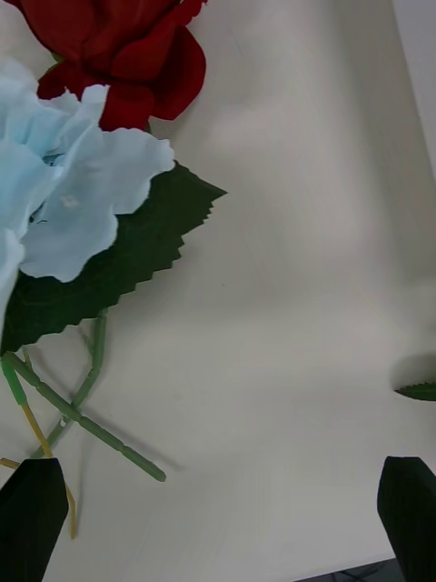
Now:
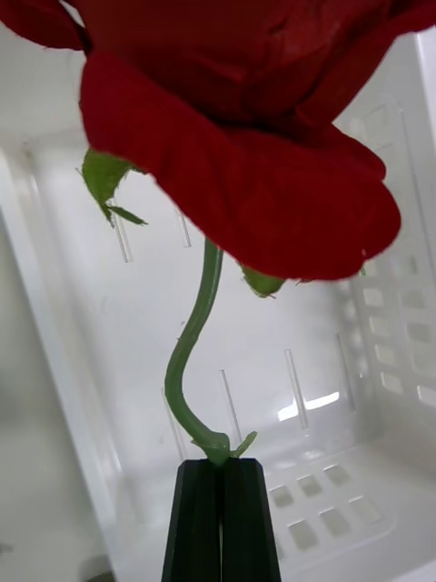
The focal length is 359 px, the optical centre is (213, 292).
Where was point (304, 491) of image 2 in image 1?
out of view
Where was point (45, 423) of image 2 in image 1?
[348, 139]
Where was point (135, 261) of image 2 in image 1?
out of view
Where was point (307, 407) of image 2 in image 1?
out of view
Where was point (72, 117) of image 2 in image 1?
out of view
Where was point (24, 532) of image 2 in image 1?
[318, 317]
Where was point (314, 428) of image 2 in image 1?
out of view
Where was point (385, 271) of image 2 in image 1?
out of view
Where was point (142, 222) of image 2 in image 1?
out of view
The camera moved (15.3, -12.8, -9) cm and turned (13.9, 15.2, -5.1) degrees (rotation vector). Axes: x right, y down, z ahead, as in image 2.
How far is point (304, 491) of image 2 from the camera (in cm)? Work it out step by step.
In image 1: out of view, so can't triangulate
Estimated depth ≈ 28.8 cm
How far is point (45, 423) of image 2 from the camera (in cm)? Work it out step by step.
In image 1: (348, 139)
Lens distortion: small
Without the rotation = (348, 139) rotated by (-13.9, -15.2, 5.1) degrees = (249, 247)
Parallax in x = 249 - 45 = 204 px
Pixels from centre = 249 - 213 = 36 px
Depth = (focal length · move right - pixels from centre · move ahead) / parallax = (359 · 15.3 - 36 · (-9)) / 204 = (5492.7 - (-324)) / 204 = 5816.7 / 204 = 28.5 cm
